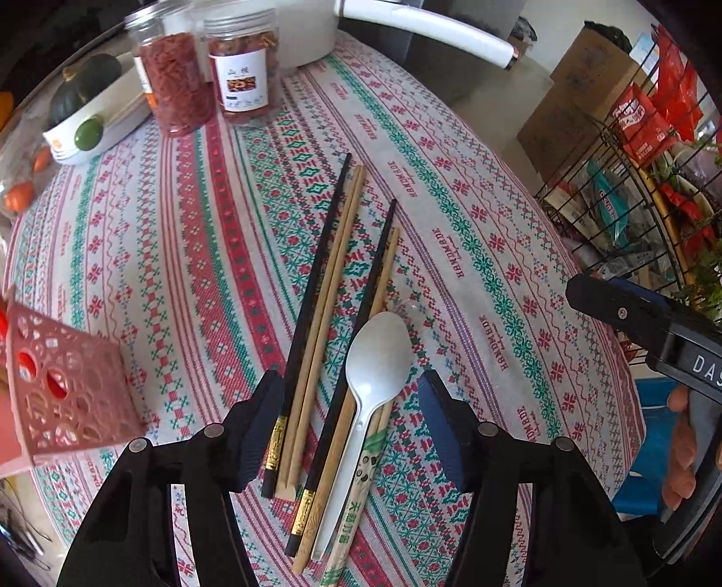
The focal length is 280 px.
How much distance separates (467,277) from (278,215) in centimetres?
13.9

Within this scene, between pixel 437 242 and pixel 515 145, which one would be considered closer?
pixel 437 242

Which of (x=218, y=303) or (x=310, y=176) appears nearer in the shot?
(x=218, y=303)

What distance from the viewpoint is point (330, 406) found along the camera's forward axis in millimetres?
145

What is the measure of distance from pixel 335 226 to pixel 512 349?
152mm

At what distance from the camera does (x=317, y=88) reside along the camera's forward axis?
0.233 metres

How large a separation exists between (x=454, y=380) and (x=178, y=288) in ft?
0.613

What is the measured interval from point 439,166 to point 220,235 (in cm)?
18.7

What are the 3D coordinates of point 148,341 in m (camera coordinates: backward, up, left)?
(-0.143, -0.024, 0.132)

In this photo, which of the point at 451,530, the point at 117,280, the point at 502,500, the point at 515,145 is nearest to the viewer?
the point at 502,500

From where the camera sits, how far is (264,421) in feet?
0.293

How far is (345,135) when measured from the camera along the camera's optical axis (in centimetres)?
21.3

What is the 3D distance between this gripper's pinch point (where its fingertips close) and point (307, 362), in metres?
0.032

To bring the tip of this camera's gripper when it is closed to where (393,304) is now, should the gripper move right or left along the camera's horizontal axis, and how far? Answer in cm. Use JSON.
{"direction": "right", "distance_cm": 2.5}

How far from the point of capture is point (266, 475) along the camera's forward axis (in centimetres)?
12.7

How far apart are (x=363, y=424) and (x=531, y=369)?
0.126 metres

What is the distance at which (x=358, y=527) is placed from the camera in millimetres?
126

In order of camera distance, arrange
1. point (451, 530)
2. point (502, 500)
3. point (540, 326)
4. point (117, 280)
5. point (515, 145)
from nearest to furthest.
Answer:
point (502, 500)
point (451, 530)
point (117, 280)
point (540, 326)
point (515, 145)

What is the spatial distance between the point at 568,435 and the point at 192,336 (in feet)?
0.919

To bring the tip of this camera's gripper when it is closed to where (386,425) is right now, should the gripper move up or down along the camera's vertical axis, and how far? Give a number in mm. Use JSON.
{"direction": "down", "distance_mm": 32}

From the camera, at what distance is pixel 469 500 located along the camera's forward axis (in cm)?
13.6

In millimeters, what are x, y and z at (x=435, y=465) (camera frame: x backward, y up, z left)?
(-143, -97, -50)

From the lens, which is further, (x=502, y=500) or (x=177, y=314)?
(x=177, y=314)

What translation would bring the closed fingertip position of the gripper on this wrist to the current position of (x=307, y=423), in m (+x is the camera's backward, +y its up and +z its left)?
(-0.010, -0.030, 0.025)

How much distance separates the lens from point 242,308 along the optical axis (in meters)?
0.158

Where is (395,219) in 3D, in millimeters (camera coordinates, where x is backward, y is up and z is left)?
(-191, 61, -31)

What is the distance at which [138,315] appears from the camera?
0.146 meters
